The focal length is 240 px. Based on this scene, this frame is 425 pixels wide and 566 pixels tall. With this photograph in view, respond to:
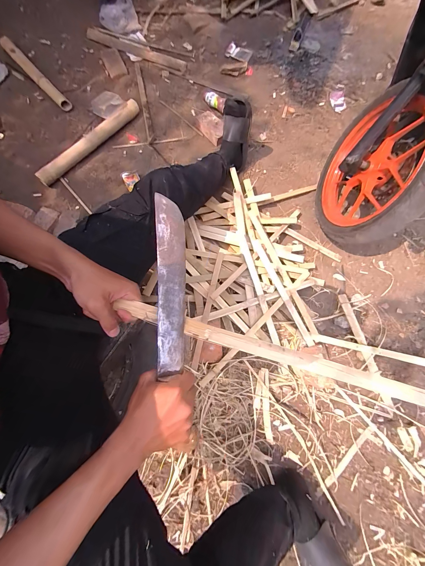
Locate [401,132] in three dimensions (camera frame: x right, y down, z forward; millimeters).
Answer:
(553, -442, 710)

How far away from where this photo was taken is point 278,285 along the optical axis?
83.5 centimetres

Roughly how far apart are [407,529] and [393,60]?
2.01 m

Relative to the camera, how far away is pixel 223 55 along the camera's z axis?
125.1cm

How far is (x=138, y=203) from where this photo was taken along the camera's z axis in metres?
0.58

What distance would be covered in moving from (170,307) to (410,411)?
91.2 centimetres

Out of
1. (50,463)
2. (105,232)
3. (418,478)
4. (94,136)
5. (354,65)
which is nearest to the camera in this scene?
(50,463)

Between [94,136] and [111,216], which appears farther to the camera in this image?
[94,136]

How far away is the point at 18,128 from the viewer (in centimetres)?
114.8

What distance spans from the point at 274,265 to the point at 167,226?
0.59 m

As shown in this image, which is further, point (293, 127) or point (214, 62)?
point (214, 62)

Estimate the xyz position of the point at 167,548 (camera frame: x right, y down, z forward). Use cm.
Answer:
(-7.2, 42.6, 38.9)

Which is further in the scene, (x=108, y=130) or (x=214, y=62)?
(x=214, y=62)

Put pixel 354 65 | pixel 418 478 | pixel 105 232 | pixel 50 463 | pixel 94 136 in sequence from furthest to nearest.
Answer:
pixel 354 65, pixel 94 136, pixel 418 478, pixel 105 232, pixel 50 463

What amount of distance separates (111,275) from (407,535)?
41.82 inches

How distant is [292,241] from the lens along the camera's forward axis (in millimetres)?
952

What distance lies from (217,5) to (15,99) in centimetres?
121.8

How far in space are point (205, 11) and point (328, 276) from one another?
1626mm

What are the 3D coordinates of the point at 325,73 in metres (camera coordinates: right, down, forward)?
(0.553, -1.025, 1.185)

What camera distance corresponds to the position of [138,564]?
345 millimetres

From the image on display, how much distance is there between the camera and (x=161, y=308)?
349 mm

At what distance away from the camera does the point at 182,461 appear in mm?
712

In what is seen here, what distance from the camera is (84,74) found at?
1230 millimetres
